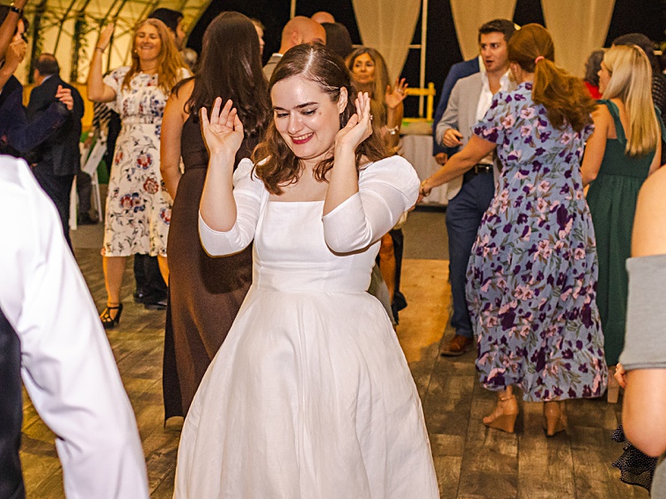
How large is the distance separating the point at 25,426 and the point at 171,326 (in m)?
0.74

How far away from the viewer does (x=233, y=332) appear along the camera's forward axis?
8.63 feet

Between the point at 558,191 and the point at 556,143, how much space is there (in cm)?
20

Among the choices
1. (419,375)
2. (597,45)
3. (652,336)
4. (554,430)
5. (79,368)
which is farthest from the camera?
(597,45)

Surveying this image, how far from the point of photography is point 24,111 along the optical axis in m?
4.91

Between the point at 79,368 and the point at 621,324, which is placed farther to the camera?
the point at 621,324

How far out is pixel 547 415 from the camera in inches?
192

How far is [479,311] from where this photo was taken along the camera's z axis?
16.9ft

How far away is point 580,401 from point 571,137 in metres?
1.27

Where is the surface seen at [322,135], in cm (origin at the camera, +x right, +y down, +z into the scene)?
(-2, -24, 263)

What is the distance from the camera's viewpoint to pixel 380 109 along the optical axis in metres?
5.82

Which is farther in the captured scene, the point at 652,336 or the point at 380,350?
the point at 380,350

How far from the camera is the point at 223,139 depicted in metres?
2.59

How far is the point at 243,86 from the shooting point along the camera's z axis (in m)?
4.11

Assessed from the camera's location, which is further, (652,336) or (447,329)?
(447,329)

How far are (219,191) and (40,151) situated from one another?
4244mm

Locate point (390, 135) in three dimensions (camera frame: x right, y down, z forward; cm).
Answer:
(23, -46, 498)

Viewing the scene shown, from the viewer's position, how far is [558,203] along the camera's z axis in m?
4.95

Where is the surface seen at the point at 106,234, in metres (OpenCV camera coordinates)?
(-1.26, -0.09, 6.69)

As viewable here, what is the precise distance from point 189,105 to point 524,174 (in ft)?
4.79

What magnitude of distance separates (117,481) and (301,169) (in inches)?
58.9

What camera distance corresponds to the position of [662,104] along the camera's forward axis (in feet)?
21.7

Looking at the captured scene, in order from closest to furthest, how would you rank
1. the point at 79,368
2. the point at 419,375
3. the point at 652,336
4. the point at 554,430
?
the point at 79,368 → the point at 652,336 → the point at 554,430 → the point at 419,375
